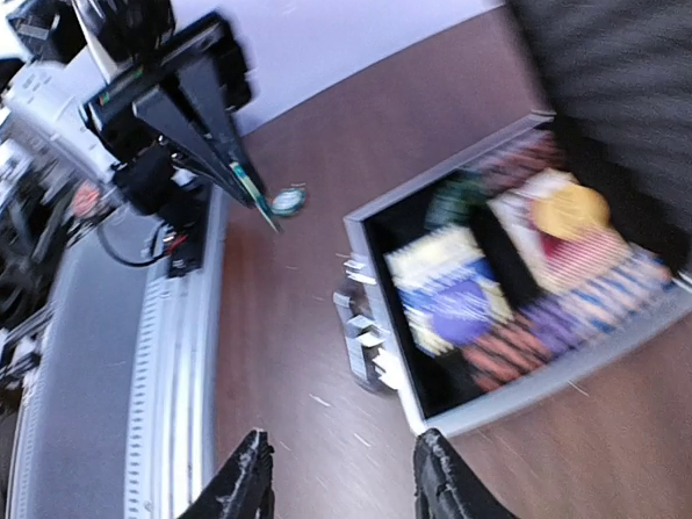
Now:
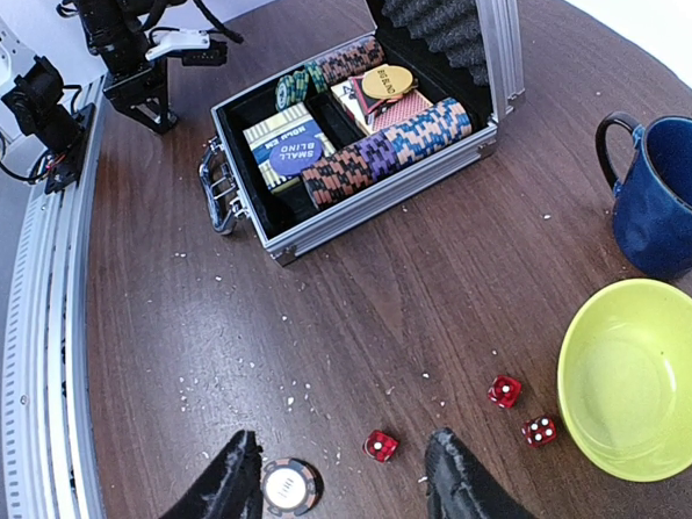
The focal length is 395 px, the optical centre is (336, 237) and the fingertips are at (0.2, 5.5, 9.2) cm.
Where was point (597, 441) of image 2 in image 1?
out of view
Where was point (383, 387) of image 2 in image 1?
out of view
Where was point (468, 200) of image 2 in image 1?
[652, 380]
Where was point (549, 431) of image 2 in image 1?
out of view
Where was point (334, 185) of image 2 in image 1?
[501, 371]
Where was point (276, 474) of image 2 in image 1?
out of view
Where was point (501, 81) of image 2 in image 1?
out of view
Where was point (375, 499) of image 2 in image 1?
out of view
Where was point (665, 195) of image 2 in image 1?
out of view
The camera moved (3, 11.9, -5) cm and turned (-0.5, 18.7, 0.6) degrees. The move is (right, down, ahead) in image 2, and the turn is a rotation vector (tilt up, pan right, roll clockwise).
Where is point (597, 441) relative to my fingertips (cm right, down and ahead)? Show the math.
Same point in image 1: out of view, so can't triangulate
Depth by eye ≈ 17.5 cm
Right of the camera ≈ 15.4 cm
Down from the camera ≈ 12.0 cm
From the fingertips = (right, down, depth) − fingertips = (15.4, 12.0, 17.5) − (0.2, 5.5, 9.2) = (15.2, 6.5, 8.3) cm
Between the fingers? no
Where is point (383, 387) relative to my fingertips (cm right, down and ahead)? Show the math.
Same point in image 1: out of view, so can't triangulate
Depth by eye ≈ 24.0 cm
Right of the camera ≈ 3.0 cm
Down from the camera ≈ 9.6 cm
From the fingertips = (right, down, depth) − fingertips = (3.0, 9.6, 24.0) − (0.2, 5.5, 9.2) = (2.8, 4.1, 14.8) cm
Between the fingers? no
